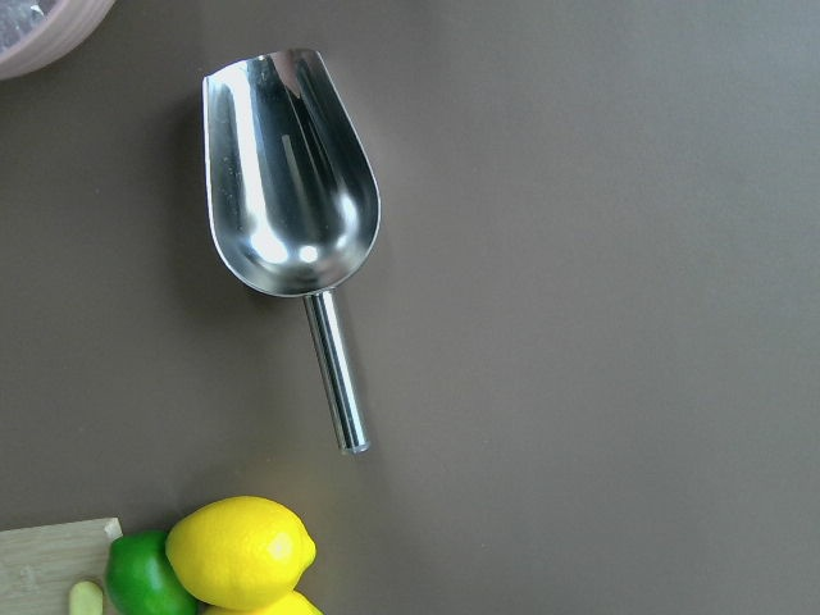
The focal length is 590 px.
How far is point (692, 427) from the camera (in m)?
0.402
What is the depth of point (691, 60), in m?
0.360
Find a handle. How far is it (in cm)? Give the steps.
Pixel: (326, 327)
Endpoints: (317, 294), (356, 453)
Apparent size = √((356 - 317)² + (453 - 294)²) = 164 px
Real size ≈ 9.4 cm
Depth = focal length · real size / apparent size = 590 · 9.4 / 164 = 33.8 cm
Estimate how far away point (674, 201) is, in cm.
37.5
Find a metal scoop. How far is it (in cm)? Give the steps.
Pixel: (291, 185)
Endpoints: (223, 258), (371, 247)
Apparent size = √((371 - 223)² + (258 - 247)²) = 148 px
Real size ≈ 8.4 cm
Depth = focal length · real size / apparent size = 590 · 8.4 / 148 = 33.5 cm
